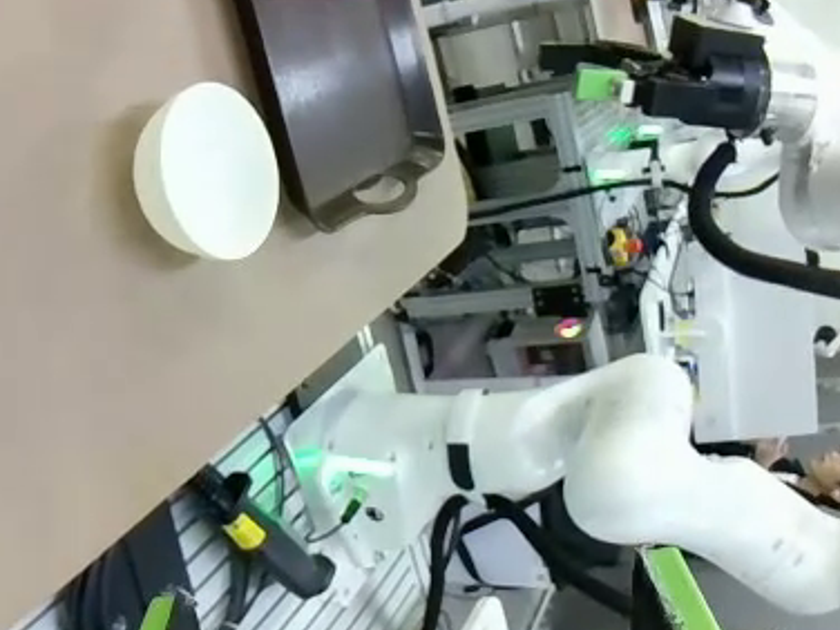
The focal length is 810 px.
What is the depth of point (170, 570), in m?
0.695
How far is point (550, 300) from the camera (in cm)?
280.6
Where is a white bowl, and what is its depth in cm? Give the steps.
Location: (204, 159)
Edges: (205, 83), (205, 255)
Apparent size = 255 - 83 = 172 px
Real size ≈ 12.0 cm
Distance from the camera = focal length · real size / apparent size = 810 · 12.0 / 172 = 56.5 cm
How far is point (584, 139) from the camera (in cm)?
251.6
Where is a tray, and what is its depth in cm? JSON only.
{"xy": [338, 59], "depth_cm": 76.0}
